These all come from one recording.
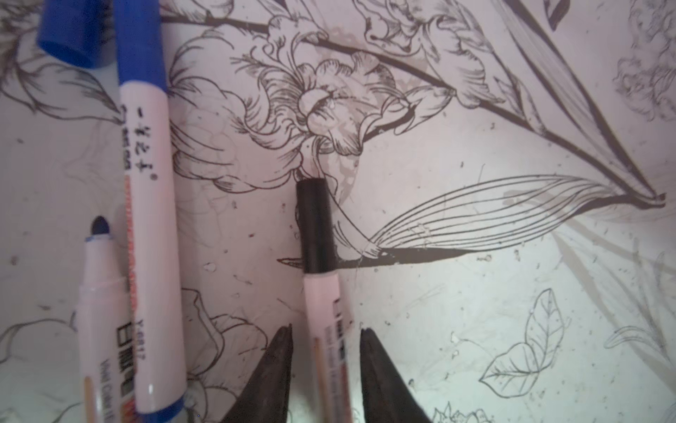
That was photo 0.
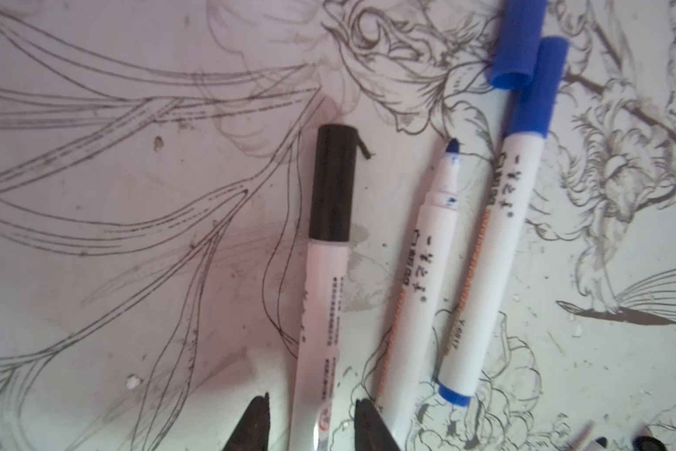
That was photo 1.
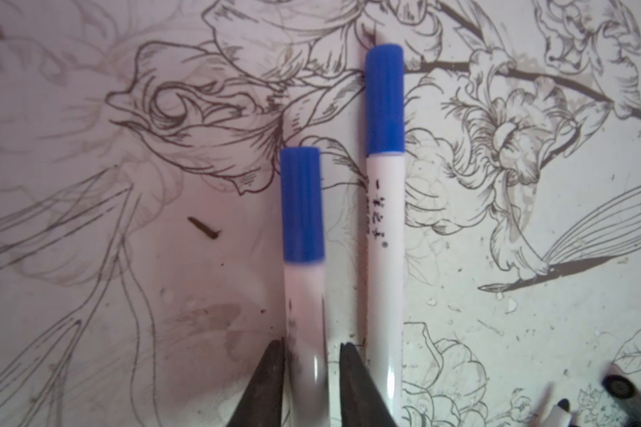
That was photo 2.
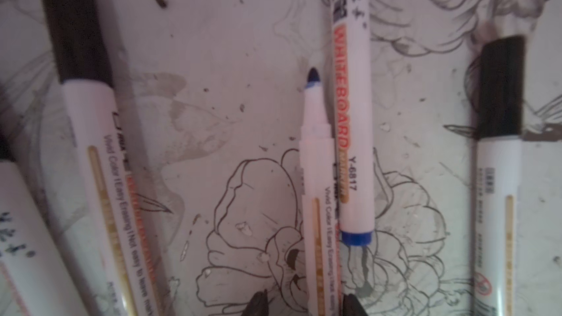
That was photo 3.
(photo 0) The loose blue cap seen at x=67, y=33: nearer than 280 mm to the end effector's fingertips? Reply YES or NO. YES
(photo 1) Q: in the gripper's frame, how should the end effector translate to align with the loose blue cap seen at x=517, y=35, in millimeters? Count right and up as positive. [76, 104]
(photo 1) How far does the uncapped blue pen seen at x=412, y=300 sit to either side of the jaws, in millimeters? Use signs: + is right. 38
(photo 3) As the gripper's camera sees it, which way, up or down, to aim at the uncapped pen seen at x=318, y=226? up
